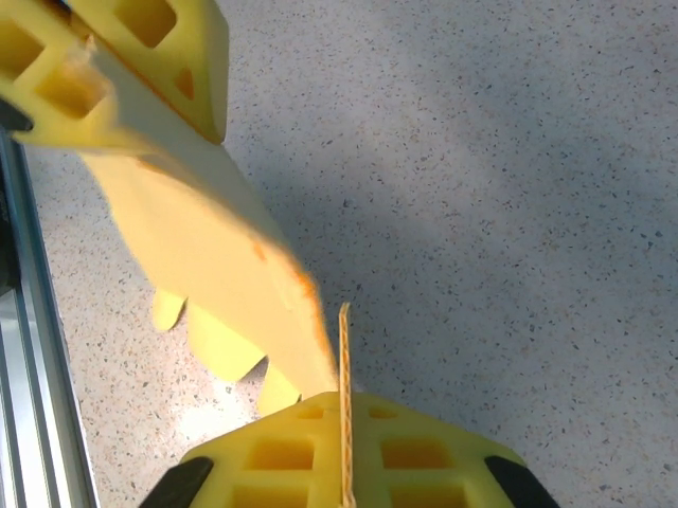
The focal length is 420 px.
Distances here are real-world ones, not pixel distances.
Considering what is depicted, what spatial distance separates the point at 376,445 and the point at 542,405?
0.237 m

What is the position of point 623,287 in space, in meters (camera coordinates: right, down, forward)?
(0.187, 0.019, 0.271)

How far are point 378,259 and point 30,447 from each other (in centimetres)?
32.9

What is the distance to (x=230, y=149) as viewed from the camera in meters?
0.393

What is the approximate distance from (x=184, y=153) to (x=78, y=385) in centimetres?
34.0

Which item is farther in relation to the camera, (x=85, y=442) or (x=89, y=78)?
(x=85, y=442)

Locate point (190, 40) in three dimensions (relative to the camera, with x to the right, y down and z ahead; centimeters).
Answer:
(-3.4, -5.0, 9.4)

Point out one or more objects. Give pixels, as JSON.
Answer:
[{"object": "paper box", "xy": [202, 254]}]

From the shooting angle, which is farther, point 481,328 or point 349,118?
point 349,118

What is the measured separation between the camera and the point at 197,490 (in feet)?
0.182

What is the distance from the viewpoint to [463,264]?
0.303 metres

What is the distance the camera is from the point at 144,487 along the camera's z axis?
30.8cm

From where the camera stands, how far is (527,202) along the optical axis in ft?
1.002

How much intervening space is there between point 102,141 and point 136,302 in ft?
1.007

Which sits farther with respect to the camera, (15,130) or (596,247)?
(596,247)

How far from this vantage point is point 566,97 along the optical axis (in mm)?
324

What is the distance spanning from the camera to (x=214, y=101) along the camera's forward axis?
0.103 metres

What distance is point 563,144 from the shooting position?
1.026ft
